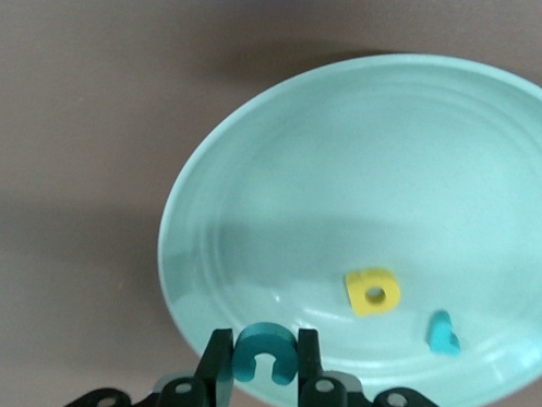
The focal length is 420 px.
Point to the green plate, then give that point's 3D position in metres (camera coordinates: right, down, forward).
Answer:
(429, 167), at (0.067, -0.015, 0.176)

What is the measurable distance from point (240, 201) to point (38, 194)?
0.10 meters

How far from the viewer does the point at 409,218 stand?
0.19m

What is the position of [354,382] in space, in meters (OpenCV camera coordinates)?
(0.029, 0.061, 0.144)

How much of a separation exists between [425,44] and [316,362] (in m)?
0.12

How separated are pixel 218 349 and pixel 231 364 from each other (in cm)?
1.1

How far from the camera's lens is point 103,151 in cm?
18.9

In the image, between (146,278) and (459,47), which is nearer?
(459,47)

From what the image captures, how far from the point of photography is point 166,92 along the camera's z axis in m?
0.17

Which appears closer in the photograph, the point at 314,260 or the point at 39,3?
the point at 39,3

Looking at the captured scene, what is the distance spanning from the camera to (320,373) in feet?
0.42

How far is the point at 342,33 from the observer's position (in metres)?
0.15

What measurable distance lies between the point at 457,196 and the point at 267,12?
11.1 centimetres

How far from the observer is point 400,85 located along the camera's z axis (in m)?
0.15

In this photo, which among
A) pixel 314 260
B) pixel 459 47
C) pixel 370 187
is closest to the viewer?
pixel 459 47

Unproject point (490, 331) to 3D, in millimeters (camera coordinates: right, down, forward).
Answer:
(114, 66, 214)

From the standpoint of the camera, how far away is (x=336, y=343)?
231mm

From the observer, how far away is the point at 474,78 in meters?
0.14
